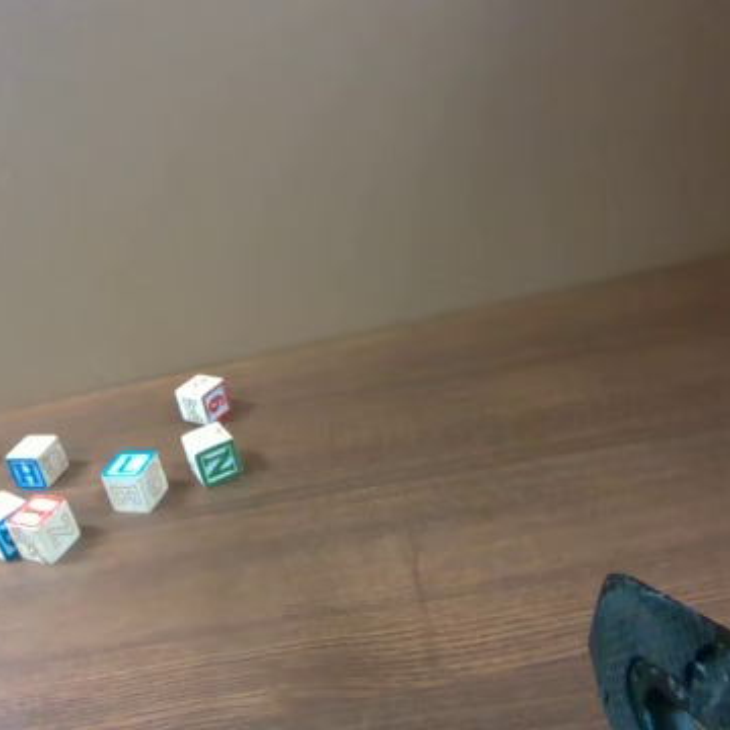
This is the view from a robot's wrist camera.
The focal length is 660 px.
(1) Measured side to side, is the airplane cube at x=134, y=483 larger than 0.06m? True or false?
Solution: false
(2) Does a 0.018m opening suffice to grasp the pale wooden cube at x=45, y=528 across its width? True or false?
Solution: false
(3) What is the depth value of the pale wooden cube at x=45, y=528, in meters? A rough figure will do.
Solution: ~0.41m
